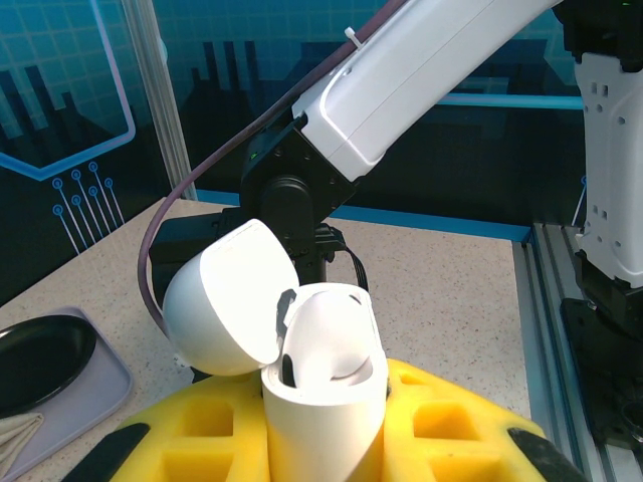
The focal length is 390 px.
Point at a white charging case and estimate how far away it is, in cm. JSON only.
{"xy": [326, 403], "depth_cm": 5.7}
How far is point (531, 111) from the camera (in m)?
0.601
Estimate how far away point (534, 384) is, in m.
0.423
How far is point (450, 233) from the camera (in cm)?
67.3
